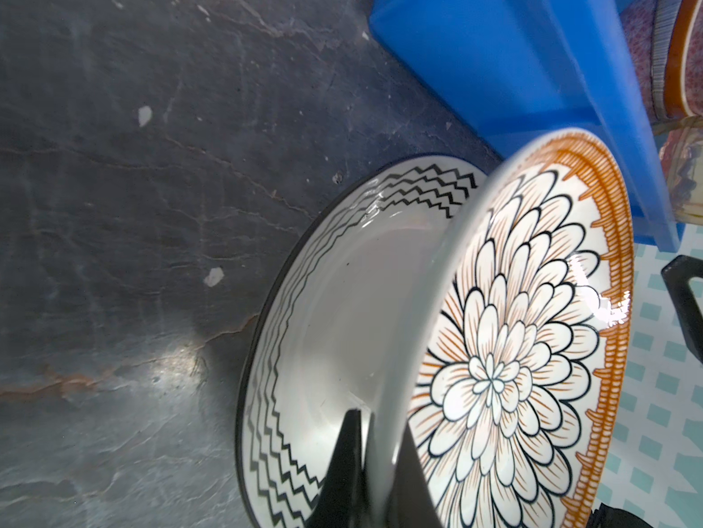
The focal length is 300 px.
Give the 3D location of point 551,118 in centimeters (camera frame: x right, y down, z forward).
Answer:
(11.1, -7.5, 15.5)

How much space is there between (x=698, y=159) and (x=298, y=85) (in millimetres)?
299

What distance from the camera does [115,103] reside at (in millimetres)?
106

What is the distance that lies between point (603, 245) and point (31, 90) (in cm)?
24.7

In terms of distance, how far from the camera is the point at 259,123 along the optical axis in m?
0.131

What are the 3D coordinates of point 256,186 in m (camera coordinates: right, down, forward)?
(-0.041, -0.032, 0.136)

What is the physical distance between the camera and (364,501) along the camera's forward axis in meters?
0.066

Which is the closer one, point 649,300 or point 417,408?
point 417,408

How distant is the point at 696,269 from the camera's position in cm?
16.6

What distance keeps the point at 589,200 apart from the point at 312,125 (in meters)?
0.143

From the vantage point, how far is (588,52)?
0.098 metres

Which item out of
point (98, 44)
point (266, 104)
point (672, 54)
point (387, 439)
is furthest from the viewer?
point (672, 54)

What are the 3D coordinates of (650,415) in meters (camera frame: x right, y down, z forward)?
(0.590, 0.280, 0.552)

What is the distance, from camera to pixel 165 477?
13.7 centimetres

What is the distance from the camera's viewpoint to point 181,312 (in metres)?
0.129

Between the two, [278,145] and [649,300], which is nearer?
[278,145]

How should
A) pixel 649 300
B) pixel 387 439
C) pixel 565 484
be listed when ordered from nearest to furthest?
pixel 387 439
pixel 565 484
pixel 649 300

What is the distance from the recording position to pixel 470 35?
0.405 ft

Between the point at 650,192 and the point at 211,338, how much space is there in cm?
26.6

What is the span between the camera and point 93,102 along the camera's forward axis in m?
0.103

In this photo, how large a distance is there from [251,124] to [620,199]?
18.0 cm

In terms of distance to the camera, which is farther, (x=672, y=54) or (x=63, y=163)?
(x=672, y=54)
